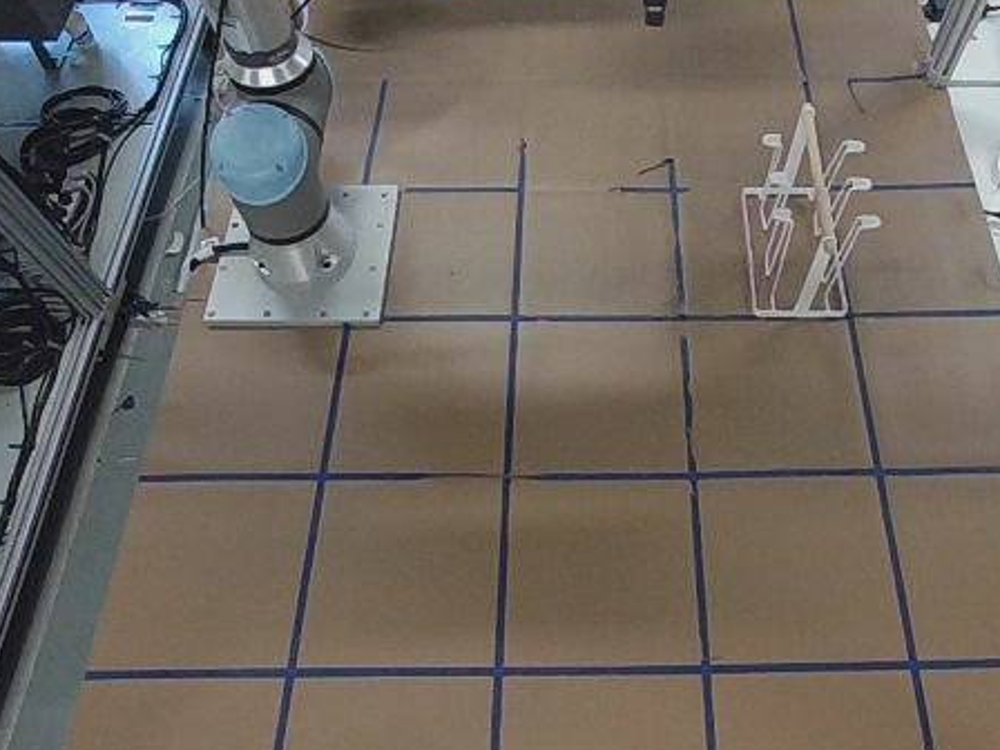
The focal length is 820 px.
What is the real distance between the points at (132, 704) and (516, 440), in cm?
52.9
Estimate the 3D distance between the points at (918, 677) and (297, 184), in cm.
95.7
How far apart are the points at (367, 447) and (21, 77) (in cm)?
205.7
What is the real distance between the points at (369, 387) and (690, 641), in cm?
53.6
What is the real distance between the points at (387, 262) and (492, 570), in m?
0.491
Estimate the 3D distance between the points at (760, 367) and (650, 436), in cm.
18.7
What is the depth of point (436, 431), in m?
1.093
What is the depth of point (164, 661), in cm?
95.2
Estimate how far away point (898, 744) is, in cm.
90.0
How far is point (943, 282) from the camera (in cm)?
120.1
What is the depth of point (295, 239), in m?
1.130
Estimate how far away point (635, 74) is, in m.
1.417
